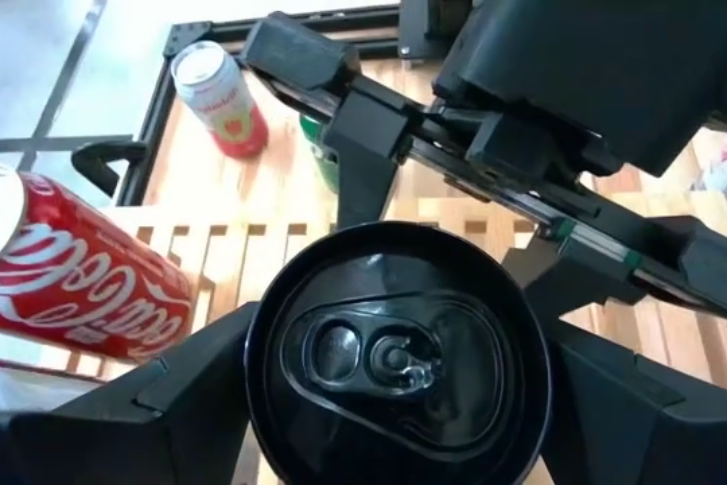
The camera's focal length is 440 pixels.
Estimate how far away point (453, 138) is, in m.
0.143
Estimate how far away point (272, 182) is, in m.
0.499
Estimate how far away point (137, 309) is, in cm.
21.2
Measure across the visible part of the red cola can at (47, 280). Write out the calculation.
Physical size ≈ 6.1 cm
Opposite edges: (34, 337), (68, 191)
Size in the image = √((68 - 34)² + (337 - 191)²) = 150 px
